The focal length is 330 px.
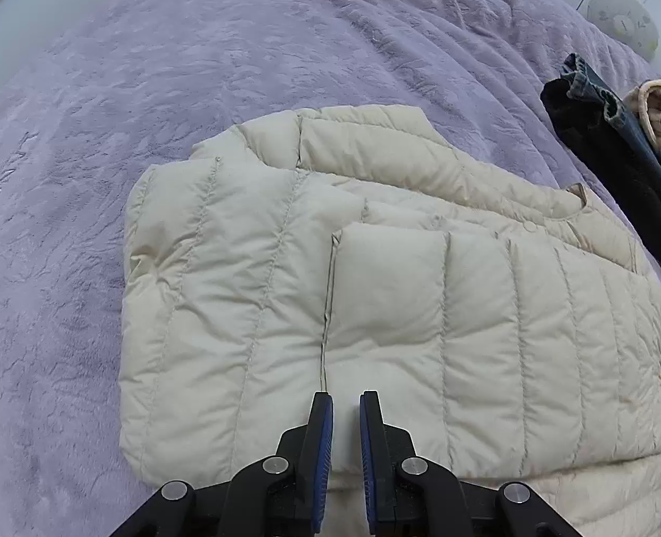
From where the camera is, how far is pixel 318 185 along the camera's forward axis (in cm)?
16.2

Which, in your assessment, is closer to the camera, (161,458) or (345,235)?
(161,458)

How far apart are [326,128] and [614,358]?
0.226 meters

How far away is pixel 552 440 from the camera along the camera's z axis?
11.6 centimetres

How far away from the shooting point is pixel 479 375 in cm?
13.0

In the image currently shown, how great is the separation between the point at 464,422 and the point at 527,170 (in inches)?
9.52

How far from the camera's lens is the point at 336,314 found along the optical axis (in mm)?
139

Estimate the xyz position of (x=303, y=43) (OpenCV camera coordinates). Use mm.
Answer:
(-35, -267, 318)

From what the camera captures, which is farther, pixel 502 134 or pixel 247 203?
pixel 502 134

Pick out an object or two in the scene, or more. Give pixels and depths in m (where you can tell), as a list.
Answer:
- cream quilted puffer jacket (398,300): 0.142 m
- purple bedspread (78,167)

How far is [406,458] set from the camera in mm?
72

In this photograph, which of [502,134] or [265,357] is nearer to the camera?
[265,357]

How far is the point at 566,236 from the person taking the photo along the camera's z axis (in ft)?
0.672

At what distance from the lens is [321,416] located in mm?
96

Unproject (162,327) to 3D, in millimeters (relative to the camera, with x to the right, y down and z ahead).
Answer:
(-73, 23, 128)

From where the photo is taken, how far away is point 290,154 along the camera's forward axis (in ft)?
0.599

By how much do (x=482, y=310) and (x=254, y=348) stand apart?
0.343 ft

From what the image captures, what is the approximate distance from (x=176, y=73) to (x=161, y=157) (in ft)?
0.447
